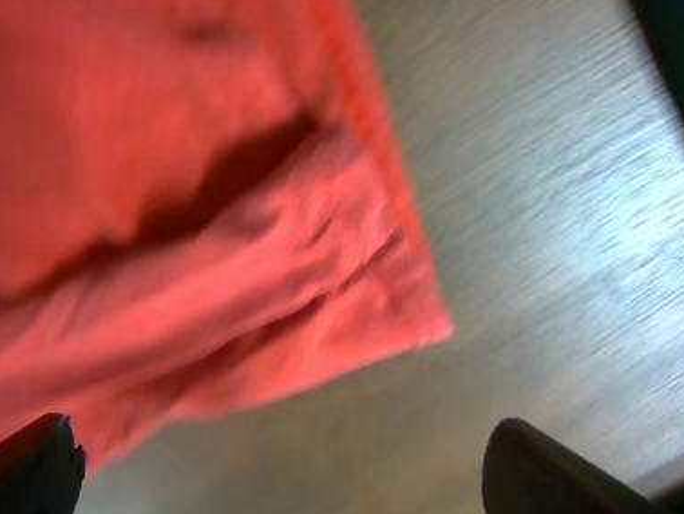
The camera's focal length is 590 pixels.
How far should the hand move laterally to line up with the red fabric at (62,207)? Answer: Approximately 83mm to the left.
In the direction the gripper is pointing, how far off is the red fabric at (62,207)? Answer: It's 131mm.
